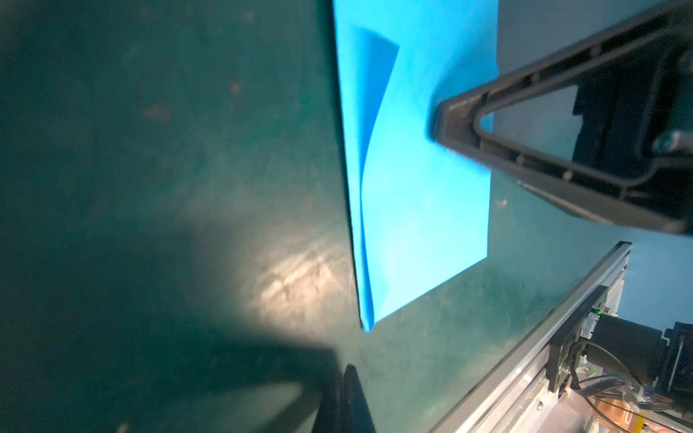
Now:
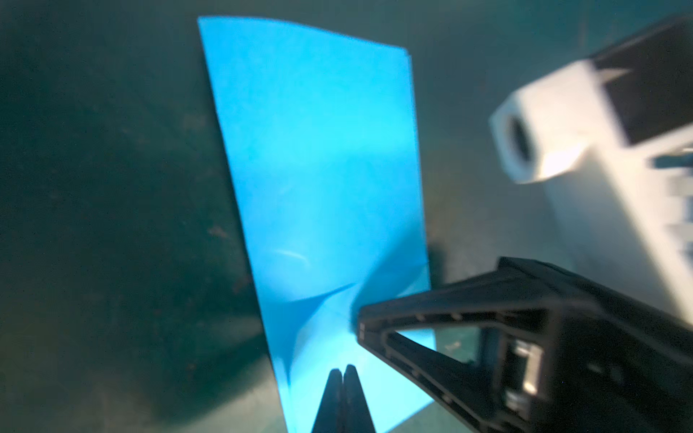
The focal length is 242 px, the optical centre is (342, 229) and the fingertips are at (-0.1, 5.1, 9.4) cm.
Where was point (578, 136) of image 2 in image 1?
out of view
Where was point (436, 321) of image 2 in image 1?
[557, 74]
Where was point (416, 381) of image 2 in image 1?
[519, 169]
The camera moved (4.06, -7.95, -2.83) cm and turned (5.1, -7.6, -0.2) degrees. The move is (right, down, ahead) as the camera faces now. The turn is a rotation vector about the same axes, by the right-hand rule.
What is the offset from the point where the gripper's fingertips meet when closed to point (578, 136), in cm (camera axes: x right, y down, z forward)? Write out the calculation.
In image 1: out of view, so can't triangulate
Depth by eye ≈ 7.5 cm
Right of the camera ≈ 7.3 cm
Down from the camera ≈ -2.7 cm
From the fingertips = (right, down, depth) - fingertips = (7.3, -2.7, 7.5) - (-0.1, 5.1, 9.4) = (7.4, -7.8, -1.9) cm
Between the fingers? no
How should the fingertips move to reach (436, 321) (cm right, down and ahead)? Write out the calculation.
In image 1: (557, 74)
Lens distortion: small
Corrected for the turn = (557, 74) rotated by (-5.1, 7.6, 0.2) degrees = (608, 85)
Parallax in y = 85 - 321 = -236 px
Pixels from centre = 85 - 229 = -144 px
Depth = (focal length · move down - pixels from centre · move ahead) / parallax = (242 · (-7.95) - (-144) · (-2.83)) / (-236) = (-1923.9 - 407.52) / (-236) = -2331.42 / (-236) = 9.9 cm
Right of the camera ≈ 3.8 cm
Down from the camera ≈ 3.5 cm
From the fingertips = (right, down, depth) - fingertips = (3.8, 3.5, 9.9) - (-0.1, 5.1, 9.4) = (3.9, -1.6, 0.5) cm
Between the fingers? maybe
